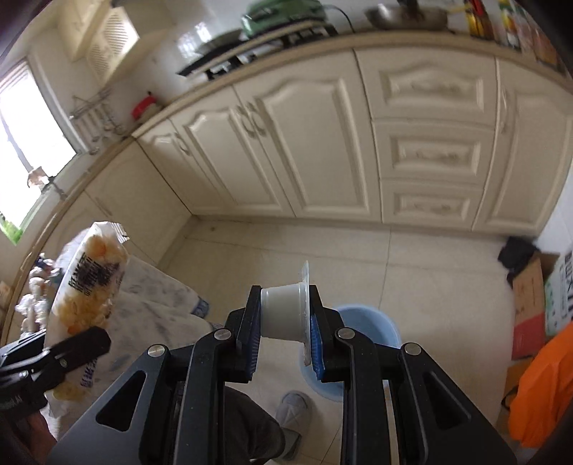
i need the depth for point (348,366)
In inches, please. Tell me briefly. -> Somewhere near 2.5 inches.
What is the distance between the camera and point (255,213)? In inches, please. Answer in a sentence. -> Point (255,213) sits about 46.8 inches away.
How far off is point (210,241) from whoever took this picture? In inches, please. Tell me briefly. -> Roughly 51.8 inches from the viewpoint.
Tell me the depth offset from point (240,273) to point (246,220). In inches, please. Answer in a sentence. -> It's 9.3 inches farther away.
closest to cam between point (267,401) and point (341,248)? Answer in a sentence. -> Point (267,401) is closer to the camera.
